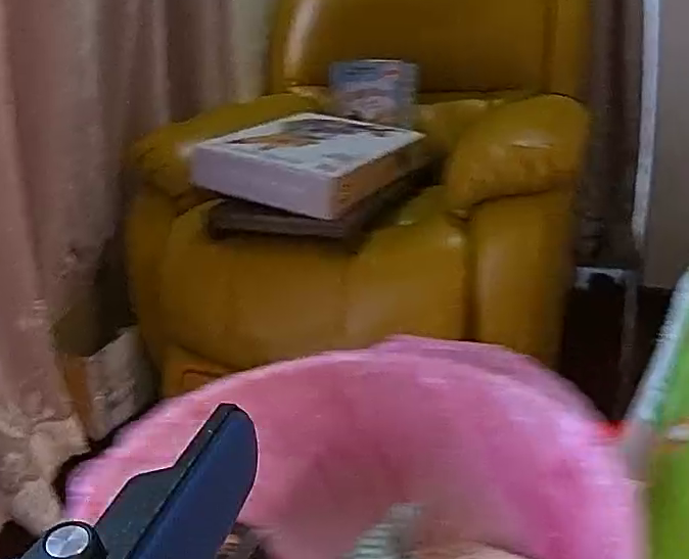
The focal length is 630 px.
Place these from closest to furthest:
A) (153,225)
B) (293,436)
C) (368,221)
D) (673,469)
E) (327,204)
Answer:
1. (673,469)
2. (293,436)
3. (327,204)
4. (368,221)
5. (153,225)

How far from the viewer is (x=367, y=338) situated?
1.01m

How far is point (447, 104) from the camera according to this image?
1403 mm

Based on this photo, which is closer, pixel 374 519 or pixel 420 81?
pixel 374 519

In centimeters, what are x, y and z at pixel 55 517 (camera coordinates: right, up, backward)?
(-57.2, -44.7, -105.9)

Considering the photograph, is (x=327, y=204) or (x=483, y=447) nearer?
(x=483, y=447)

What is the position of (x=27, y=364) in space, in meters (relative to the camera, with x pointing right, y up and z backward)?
(-0.606, -0.161, -1.077)

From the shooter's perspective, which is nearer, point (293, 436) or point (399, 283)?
point (293, 436)

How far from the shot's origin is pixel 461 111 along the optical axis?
1369 millimetres

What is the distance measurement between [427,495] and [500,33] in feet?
4.19

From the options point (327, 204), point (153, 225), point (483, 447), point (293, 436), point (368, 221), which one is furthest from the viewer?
point (153, 225)

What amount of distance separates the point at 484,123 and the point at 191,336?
2.176 feet

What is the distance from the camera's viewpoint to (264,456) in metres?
0.34

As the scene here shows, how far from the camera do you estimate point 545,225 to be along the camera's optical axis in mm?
962

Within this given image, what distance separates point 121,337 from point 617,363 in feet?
3.98

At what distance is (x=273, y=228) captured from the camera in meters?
1.06

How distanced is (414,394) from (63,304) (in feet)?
3.62

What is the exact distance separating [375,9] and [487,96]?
362mm

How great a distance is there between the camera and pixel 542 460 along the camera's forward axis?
273mm

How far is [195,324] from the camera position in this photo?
45.19 inches

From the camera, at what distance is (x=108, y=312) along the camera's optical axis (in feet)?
4.47

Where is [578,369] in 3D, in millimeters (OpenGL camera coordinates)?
(592, -238, -1533)

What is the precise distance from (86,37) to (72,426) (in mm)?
774
